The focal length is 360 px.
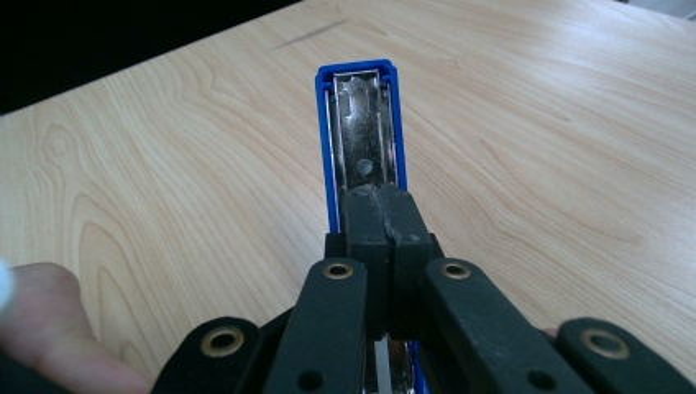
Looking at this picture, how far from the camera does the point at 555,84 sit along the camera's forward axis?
0.856 feet

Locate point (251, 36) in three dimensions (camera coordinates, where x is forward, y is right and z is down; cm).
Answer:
(34.8, -9.3, -15.7)

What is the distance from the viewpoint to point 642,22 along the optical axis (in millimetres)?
306

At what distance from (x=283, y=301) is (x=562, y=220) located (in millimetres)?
149

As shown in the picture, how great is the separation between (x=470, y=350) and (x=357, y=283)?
0.02m

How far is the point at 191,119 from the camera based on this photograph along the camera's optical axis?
10.66 inches

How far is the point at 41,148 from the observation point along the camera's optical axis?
0.26 m

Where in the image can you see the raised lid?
(358, 123)

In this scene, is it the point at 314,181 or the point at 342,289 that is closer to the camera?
the point at 342,289

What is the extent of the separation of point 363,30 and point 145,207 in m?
0.25

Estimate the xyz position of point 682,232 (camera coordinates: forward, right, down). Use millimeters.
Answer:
(176, 166, 18)

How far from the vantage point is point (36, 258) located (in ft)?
0.65

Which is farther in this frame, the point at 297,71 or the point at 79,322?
the point at 297,71

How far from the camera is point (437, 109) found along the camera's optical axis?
0.25 m

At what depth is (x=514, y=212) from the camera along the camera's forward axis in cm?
19.2

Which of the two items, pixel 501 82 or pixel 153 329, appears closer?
pixel 153 329

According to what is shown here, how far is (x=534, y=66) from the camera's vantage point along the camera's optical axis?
277 mm
